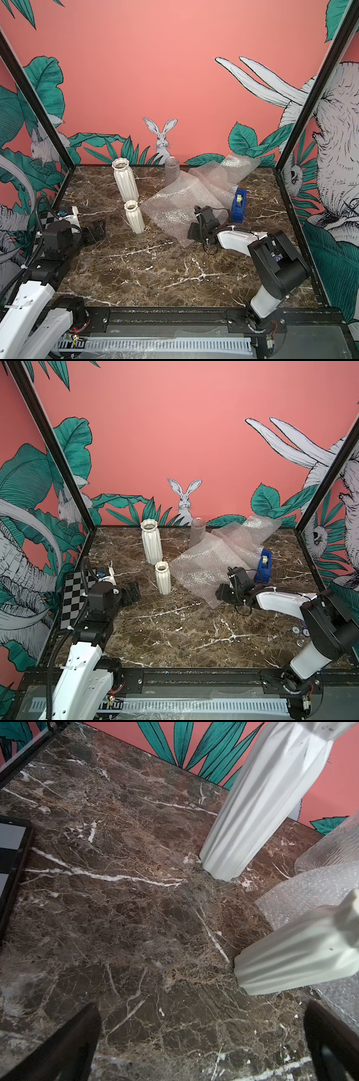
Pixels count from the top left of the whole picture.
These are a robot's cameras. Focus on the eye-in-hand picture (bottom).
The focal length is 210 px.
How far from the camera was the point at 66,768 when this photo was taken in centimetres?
37.0

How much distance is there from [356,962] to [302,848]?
38.2 centimetres

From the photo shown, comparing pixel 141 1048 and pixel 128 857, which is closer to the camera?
pixel 141 1048

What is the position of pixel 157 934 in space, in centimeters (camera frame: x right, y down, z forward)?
(-2.8, 4.1, 28.3)

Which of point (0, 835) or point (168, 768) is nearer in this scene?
point (0, 835)

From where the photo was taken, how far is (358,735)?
1.231 feet

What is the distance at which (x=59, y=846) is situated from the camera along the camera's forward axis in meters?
0.302

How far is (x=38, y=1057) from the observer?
71 millimetres

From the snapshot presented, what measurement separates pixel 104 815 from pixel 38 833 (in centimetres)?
9.4

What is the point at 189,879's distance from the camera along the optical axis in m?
0.336

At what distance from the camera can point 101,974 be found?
0.247 meters

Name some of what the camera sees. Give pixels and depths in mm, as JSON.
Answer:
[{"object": "short vase", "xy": [311, 946], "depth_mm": 165}]

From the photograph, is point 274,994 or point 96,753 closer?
point 274,994

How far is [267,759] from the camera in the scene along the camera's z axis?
0.656ft

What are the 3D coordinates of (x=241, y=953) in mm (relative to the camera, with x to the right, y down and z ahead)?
(87, 66, 281)

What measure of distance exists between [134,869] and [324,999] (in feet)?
1.128

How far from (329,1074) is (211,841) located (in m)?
0.286

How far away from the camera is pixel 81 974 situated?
0.793ft
